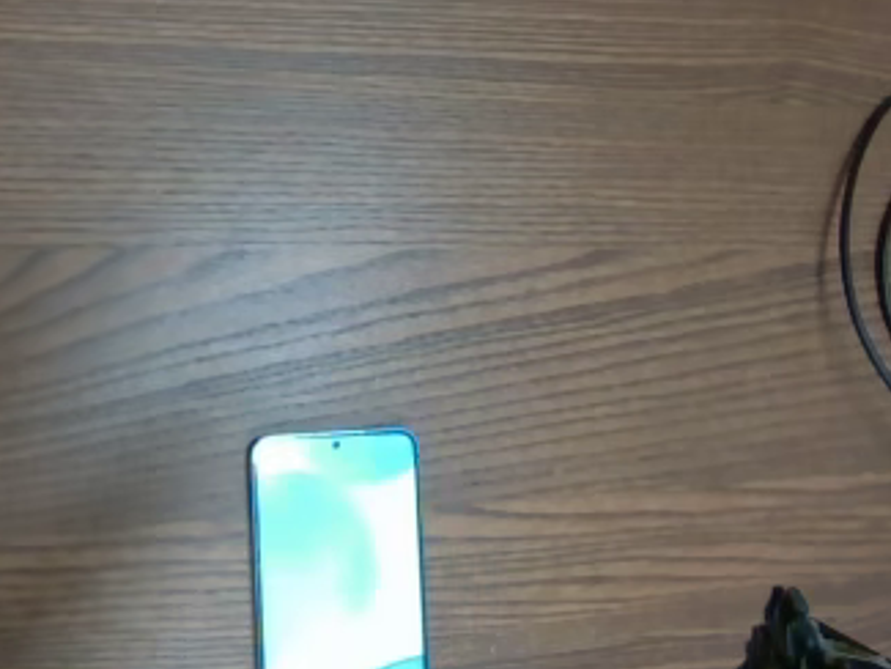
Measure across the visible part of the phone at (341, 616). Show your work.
Physical span ≈ 7.3 cm
Edges: (260, 620), (424, 613)
Span in pixels = √((424 − 260)² + (620 − 613)²) = 164 px
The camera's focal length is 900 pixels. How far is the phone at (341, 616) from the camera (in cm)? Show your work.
Distance = focal length × physical span ÷ span in pixels = 900 × 7.3 ÷ 164 = 40.1 cm
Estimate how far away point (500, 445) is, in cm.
42.2
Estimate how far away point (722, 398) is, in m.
0.453
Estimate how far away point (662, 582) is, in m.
0.438
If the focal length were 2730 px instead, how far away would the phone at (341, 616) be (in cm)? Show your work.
Distance = focal length × physical span ÷ span in pixels = 2730 × 7.3 ÷ 164 = 121.5 cm
